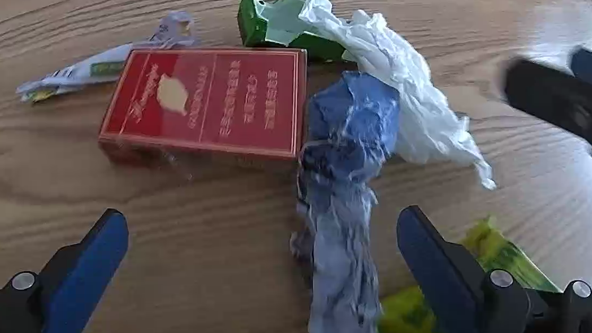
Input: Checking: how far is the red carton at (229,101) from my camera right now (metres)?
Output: 0.138 metres
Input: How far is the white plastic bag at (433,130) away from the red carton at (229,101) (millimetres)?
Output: 90 millimetres
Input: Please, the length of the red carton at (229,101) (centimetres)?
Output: 8.4 centimetres
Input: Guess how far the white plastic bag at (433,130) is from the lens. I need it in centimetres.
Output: 13.2 centimetres
